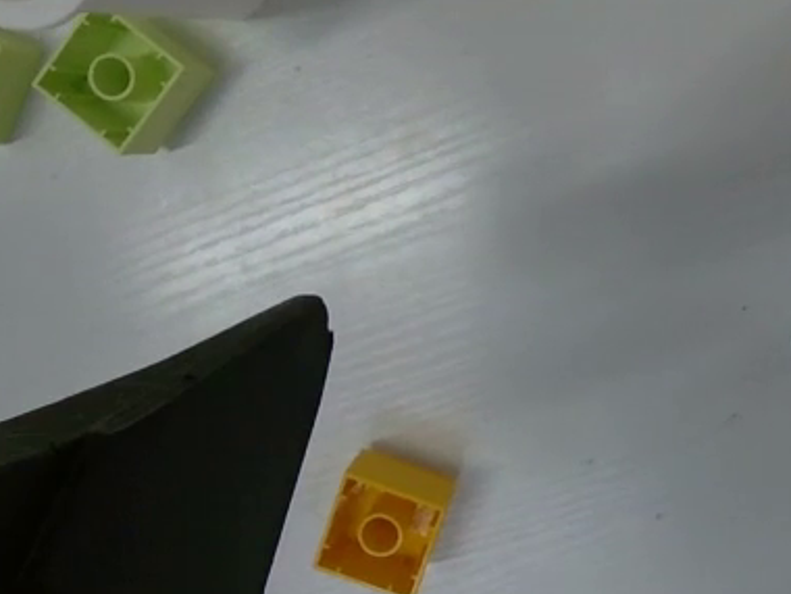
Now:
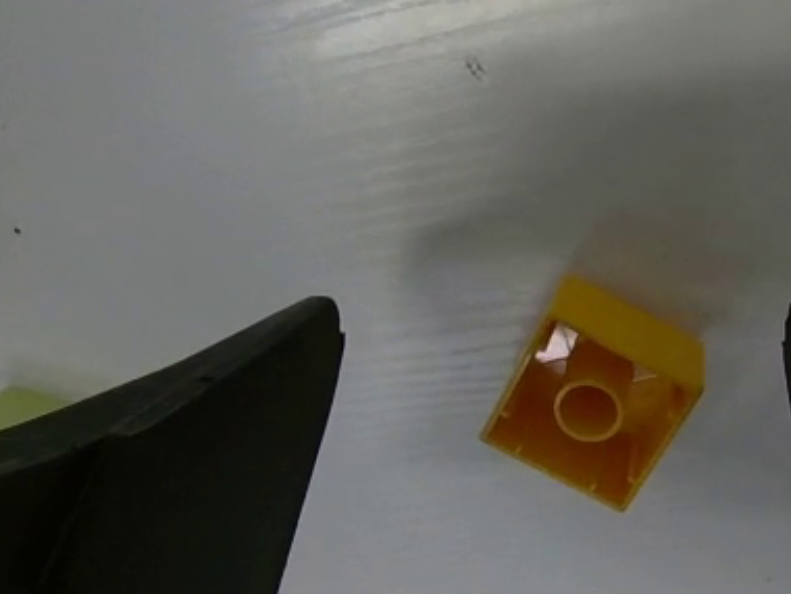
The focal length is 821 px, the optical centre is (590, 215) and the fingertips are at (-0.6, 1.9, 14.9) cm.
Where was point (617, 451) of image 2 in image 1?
[403, 562]
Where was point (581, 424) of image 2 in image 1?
[375, 544]
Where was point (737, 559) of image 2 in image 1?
out of view
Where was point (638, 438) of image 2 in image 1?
[416, 553]
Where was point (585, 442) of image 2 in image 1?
[378, 557]
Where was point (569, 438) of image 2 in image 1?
[367, 554]
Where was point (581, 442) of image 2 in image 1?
[375, 557]
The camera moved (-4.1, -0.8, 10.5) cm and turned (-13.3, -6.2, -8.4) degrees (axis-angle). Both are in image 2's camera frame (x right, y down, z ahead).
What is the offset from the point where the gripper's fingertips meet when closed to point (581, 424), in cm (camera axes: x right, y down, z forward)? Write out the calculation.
In image 1: (375, 544)
Lens distortion: small
Corrected for the turn = (375, 544) rotated by (13.3, 6.2, 8.4) degrees = (449, 309)
Parallax in x = 449 - 581 = -132 px
Pixels from centre = 449 - 590 = -141 px
Depth = (focal length * move right - pixels from centre * move ahead) / parallax = (821 * (-4.1) - (-141) * 10.5) / (-132) = (-3366.1 - (-1480.5)) / (-132) = -1885.6 / (-132) = 14.3 cm
Right of the camera = (x - centre x) * depth / focal length = (581 - 590) * 14.3 / 821 = -0.2 cm
Down from the camera = (y - centre y) * depth / focal length = (424 - 215) * 14.3 / 821 = 3.6 cm
Offset = (right, down, depth) - fingertips = (-0.2, 3.6, 14.3) - (-0.6, 1.9, 14.9) = (0.4, 1.7, -0.6) cm
Would the fingertips close on that exact spot? yes
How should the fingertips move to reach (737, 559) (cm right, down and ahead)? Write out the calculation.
In image 1: out of view, so can't triangulate
Estimated depth: about 18.3 cm
Right of the camera = (x - centre x) * depth / focal length = (737 - 590) * 18.3 / 821 = 3.3 cm
Down from the camera = (y - centre y) * depth / focal length = (559 - 215) * 18.3 / 821 = 7.7 cm
Offset = (right, down, depth) - fingertips = (3.3, 7.7, 18.3) - (-0.6, 1.9, 14.9) = (3.9, 5.8, 3.4) cm
Would the fingertips close on that exact spot? no
